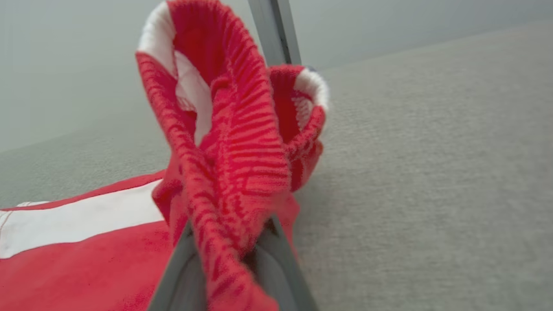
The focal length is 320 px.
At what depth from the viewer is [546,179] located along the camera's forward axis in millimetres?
158

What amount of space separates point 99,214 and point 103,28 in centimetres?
51.4

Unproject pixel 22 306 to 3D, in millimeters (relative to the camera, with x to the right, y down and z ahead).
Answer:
(-139, 83, 150)

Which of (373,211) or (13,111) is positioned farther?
(13,111)

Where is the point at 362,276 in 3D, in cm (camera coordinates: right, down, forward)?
(3.7, 5.2, 13.8)

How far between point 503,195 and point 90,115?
2.529ft

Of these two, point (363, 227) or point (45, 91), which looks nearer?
point (363, 227)

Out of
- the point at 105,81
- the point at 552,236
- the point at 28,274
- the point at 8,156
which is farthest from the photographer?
the point at 105,81

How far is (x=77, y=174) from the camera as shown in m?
0.276

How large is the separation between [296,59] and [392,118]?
16.19 inches

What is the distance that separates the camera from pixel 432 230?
0.149 metres

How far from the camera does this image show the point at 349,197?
17.4 centimetres

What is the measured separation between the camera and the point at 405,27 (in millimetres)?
555

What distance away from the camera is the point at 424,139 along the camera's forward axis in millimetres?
197

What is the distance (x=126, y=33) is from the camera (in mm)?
578

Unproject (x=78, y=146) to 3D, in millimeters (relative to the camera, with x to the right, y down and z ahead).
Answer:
(-228, -12, 337)

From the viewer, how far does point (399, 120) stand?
0.219m

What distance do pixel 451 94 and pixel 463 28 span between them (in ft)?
1.317

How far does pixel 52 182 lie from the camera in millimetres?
279

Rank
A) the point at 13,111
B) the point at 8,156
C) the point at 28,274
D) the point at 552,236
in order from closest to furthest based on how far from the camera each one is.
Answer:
the point at 552,236 → the point at 28,274 → the point at 8,156 → the point at 13,111

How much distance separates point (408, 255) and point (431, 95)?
0.134 meters

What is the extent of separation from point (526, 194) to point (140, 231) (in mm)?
196

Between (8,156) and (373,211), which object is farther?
(8,156)
